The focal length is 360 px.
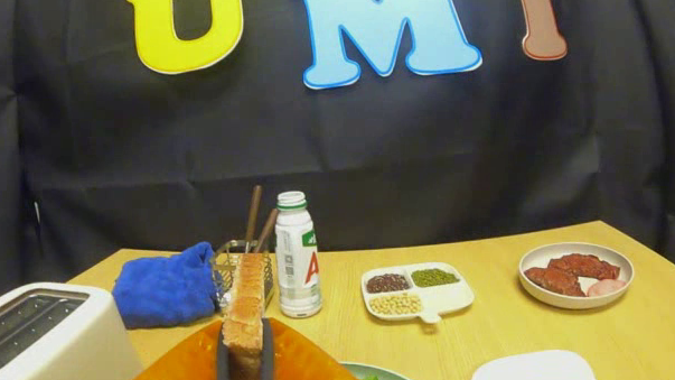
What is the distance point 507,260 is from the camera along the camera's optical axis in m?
0.619

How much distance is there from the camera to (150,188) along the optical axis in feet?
2.501

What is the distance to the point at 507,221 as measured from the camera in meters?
0.750

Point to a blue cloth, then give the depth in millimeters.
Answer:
[168, 286], 487 millimeters

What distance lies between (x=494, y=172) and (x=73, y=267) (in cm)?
114.3

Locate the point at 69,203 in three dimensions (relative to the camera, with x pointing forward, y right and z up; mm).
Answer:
(777, -709, -53)

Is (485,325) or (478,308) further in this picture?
(478,308)

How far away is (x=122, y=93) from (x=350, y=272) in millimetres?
682

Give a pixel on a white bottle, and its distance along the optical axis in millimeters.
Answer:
[297, 256], 480 millimeters

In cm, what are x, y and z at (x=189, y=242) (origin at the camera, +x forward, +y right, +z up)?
(79.1, -34.1, -14.7)

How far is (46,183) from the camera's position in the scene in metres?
0.763

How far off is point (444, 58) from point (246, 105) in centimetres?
42.5

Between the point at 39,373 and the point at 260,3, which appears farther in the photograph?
the point at 260,3

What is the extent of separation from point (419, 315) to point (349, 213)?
0.331 meters

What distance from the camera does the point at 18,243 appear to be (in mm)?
725

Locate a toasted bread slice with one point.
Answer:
(244, 308)

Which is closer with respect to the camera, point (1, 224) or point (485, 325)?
point (485, 325)

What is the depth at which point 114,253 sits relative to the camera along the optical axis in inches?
29.92

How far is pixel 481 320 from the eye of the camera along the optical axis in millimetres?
449

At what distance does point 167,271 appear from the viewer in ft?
1.727
